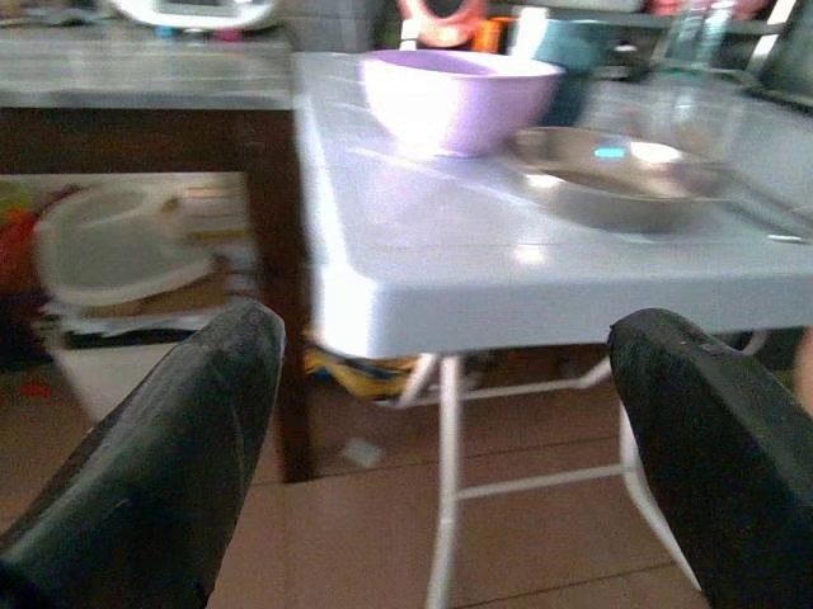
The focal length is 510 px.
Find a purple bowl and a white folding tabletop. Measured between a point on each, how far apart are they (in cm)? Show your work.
Purple bowl: at (459, 97), depth ≈ 34.1 cm
White folding tabletop: at (419, 272), depth ≈ 22.9 cm
Difference in the image plane ≈ 12.6 cm
Depth difference = 34.1 − 22.9 = 11.2 cm
Straight-line distance = √(difference in the image plane² + depth difference²) = √(12.6² + 11.2²) = 16.9 cm
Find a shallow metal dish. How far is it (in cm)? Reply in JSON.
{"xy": [621, 171], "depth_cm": 36.4}
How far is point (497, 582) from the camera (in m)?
0.83
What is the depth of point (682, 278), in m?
0.25
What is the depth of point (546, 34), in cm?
42.6
